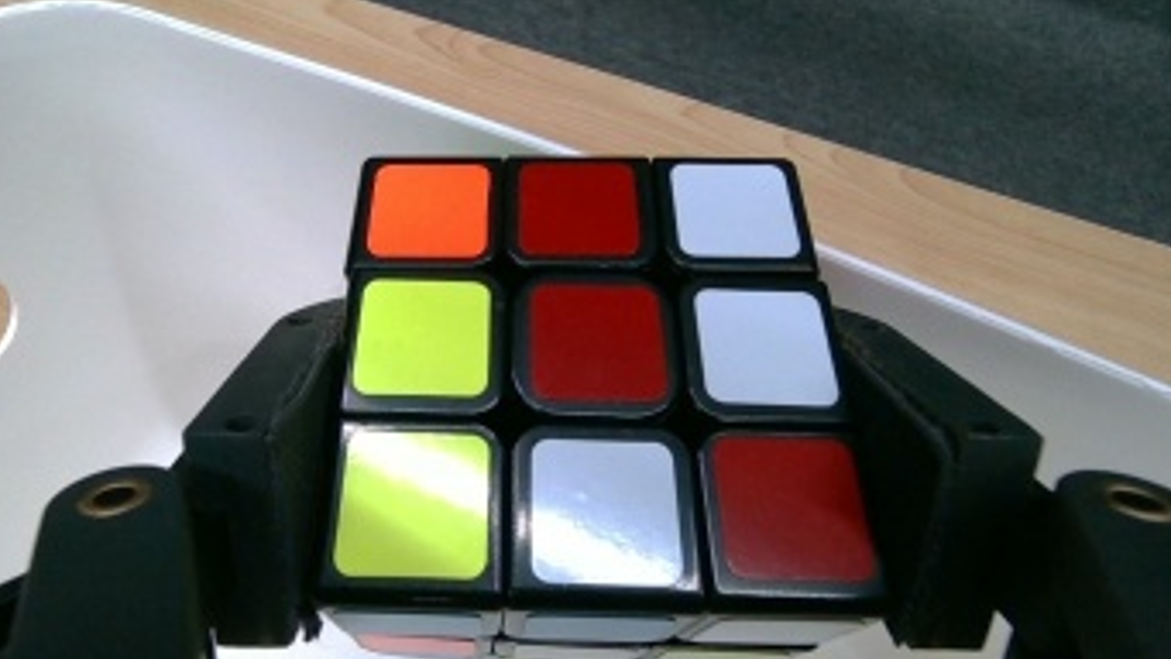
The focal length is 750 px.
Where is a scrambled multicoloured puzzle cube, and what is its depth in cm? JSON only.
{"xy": [595, 372], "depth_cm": 8.7}
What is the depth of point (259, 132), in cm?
14.7
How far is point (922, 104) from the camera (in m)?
1.127
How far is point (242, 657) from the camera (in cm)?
22.2
